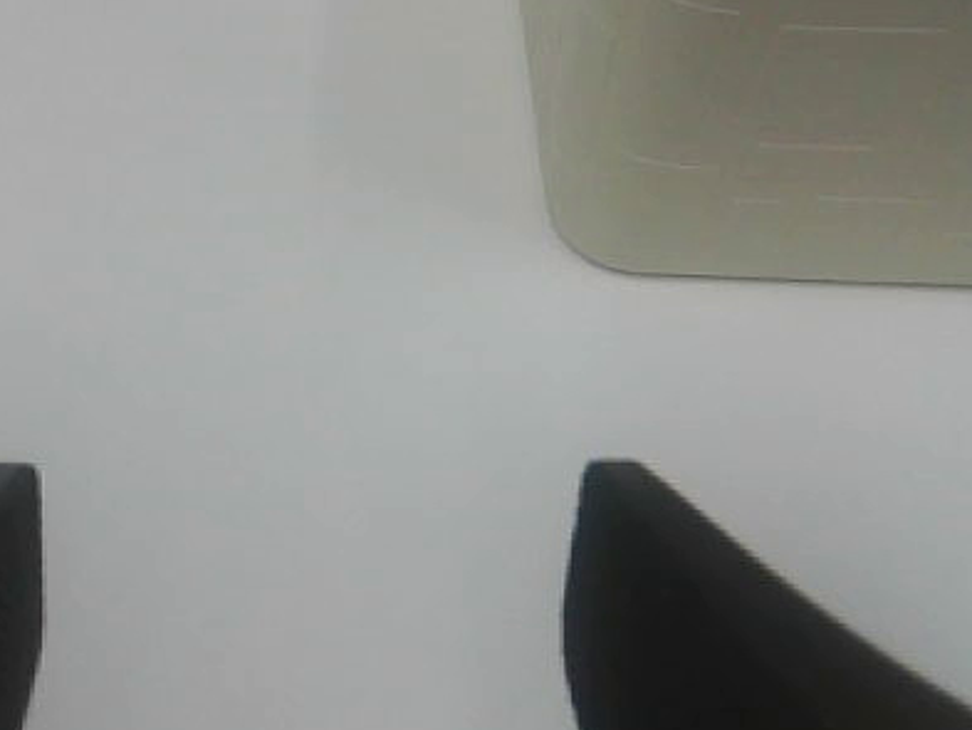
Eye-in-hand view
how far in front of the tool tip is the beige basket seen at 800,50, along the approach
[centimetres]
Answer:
25.5 cm in the pointing direction.
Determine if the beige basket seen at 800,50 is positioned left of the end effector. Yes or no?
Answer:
no
